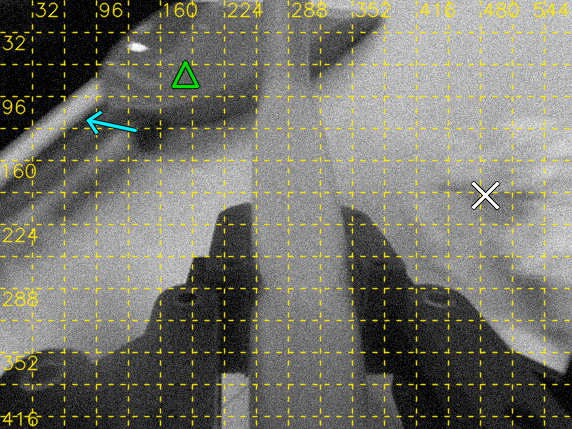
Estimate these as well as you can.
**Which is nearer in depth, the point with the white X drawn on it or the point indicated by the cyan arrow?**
point with the white X drawn on it

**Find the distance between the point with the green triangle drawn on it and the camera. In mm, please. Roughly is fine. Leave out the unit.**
289

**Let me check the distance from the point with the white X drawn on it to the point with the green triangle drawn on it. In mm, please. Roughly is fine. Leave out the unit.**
228

